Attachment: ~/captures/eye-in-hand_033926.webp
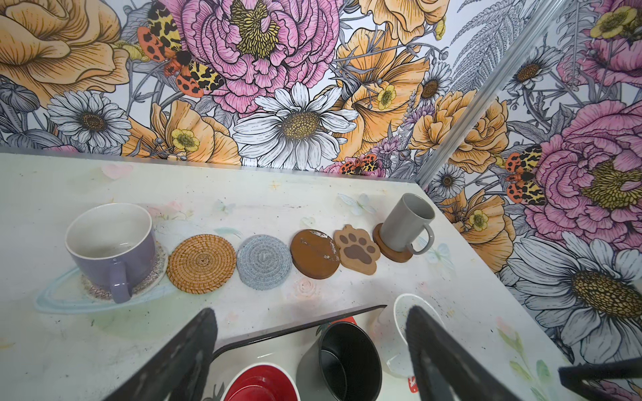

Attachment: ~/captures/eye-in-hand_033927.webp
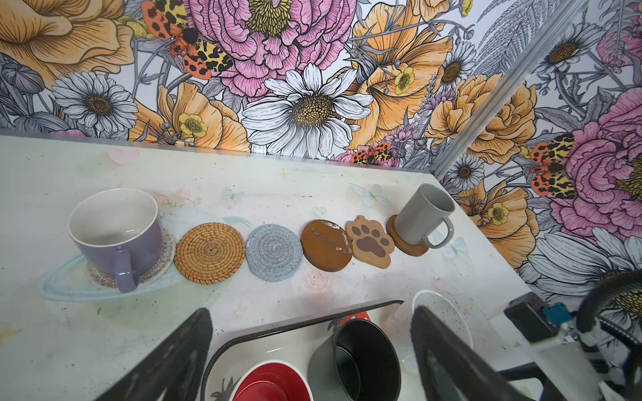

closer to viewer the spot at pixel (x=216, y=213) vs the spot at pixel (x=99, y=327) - the spot at pixel (x=99, y=327)
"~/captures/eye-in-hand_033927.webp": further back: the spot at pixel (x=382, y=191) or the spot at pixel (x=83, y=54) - the spot at pixel (x=382, y=191)
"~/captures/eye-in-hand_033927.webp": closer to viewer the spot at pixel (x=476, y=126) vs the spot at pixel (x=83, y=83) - the spot at pixel (x=83, y=83)
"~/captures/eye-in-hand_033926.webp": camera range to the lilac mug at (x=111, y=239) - 34 centimeters
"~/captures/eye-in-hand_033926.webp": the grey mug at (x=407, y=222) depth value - 50 centimeters
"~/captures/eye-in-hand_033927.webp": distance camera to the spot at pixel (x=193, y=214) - 42 centimeters
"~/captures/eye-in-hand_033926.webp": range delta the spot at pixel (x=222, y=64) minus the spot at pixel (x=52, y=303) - 18 centimeters
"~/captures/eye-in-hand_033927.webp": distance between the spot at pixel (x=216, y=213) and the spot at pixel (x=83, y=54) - 35 centimeters
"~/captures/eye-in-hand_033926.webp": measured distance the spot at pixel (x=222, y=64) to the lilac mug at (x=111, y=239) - 36 centimeters
